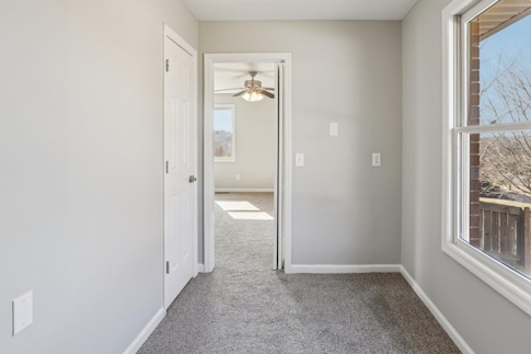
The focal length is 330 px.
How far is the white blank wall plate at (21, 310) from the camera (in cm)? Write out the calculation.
Edge pixels: (32, 291), (13, 335)
Physical size: about 17.1 cm
Size in the image = sqrt((32 - 13)^2 + (335 - 291)^2) = 48 px
Depth = focal length * physical size / size in the image = 330 * 17.1 / 48 = 117.6 cm
